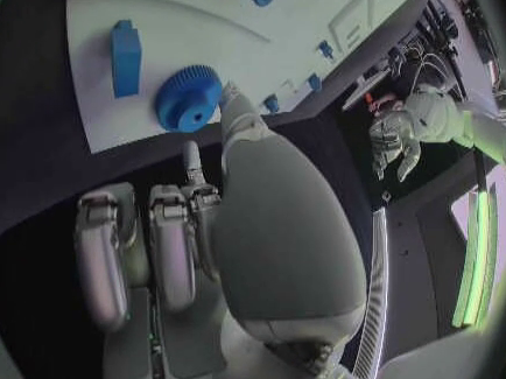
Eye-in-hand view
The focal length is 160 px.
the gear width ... 6 cm
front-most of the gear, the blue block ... the blue block
